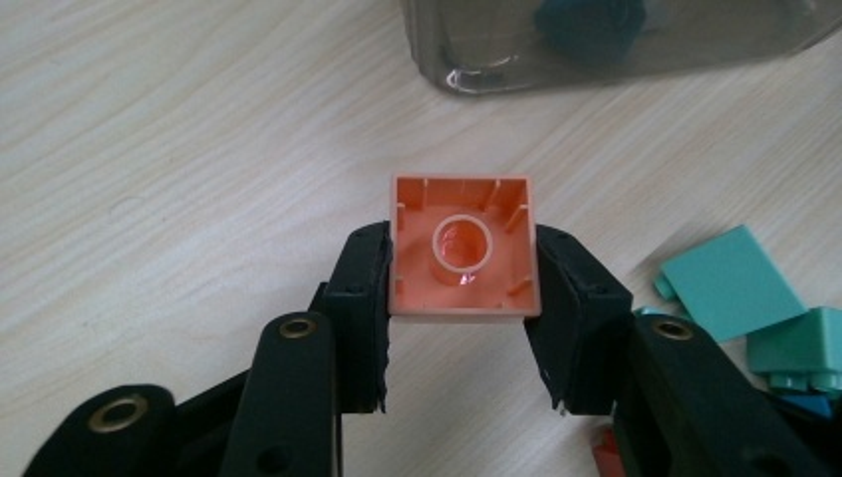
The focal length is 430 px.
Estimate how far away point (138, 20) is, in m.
0.207
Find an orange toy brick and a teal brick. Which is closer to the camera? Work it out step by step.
Orange toy brick: pixel (463, 221), depth ~ 9.9 cm
Teal brick: pixel (729, 285), depth ~ 14.2 cm
Compare the depths: 9.9 < 14.2
Closer to the camera: orange toy brick
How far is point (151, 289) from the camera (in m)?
0.164
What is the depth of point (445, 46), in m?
0.197
